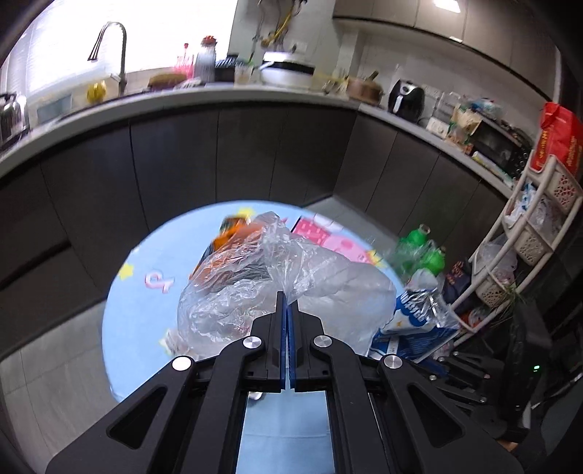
Guess how far the point at (x=453, y=333) is from the lens. Answer: That's 14.2 cm.
Of the two, the point at (x=376, y=221) and the point at (x=231, y=386), which one is farther back? Answer: The point at (x=376, y=221) is farther.
Which is more close to camera, the point at (x=306, y=408) or the point at (x=335, y=124)? Answer: It's the point at (x=306, y=408).
Let me know whether the point at (x=407, y=209) is farther from the camera than 100 cm. True or false? Answer: true
Guess how far the point at (x=399, y=243) is from the lens. Answer: Maybe 113.0 cm.
